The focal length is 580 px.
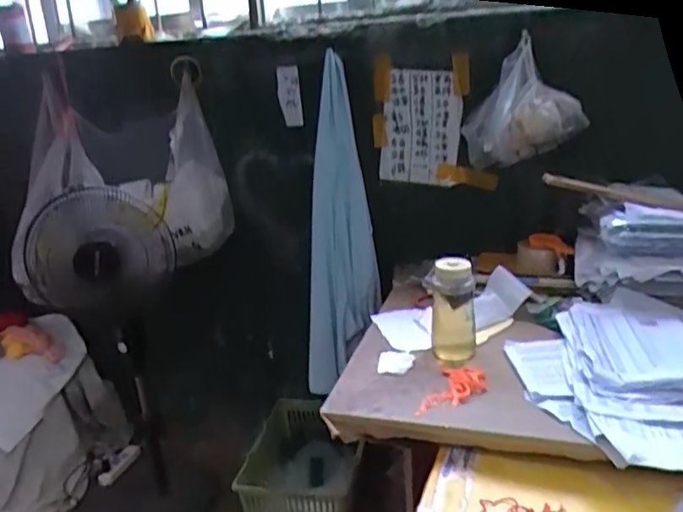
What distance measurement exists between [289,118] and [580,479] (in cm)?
134.1

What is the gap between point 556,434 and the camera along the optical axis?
34.76 inches

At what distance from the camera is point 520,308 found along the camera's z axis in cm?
129.4

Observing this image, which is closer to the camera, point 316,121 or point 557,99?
point 557,99

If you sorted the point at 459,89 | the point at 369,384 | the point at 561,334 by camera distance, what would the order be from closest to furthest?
the point at 369,384
the point at 561,334
the point at 459,89

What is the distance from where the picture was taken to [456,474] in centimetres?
86.4

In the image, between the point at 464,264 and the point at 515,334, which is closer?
the point at 464,264

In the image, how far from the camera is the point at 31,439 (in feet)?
5.831

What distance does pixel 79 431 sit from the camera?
1.849 meters

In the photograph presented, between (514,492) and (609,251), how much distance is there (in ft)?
2.197

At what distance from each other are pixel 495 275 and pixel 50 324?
1400 millimetres

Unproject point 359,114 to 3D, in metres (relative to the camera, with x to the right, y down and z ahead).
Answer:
(0.054, -0.418, 1.717)

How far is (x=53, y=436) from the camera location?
1785 millimetres

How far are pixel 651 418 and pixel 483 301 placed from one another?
17.92 inches

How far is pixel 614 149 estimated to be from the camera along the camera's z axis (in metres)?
1.429

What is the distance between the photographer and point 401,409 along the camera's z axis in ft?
3.103

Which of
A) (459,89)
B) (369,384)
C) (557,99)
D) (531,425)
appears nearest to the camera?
(531,425)

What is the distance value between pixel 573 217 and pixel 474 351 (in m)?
0.619

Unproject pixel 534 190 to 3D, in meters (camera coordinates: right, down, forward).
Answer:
(0.514, -0.174, 1.549)

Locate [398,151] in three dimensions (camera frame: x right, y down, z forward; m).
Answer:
(0.159, -0.292, 1.627)

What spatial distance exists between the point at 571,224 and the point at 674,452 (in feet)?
2.746

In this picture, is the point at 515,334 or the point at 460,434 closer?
the point at 460,434

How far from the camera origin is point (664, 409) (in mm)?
890
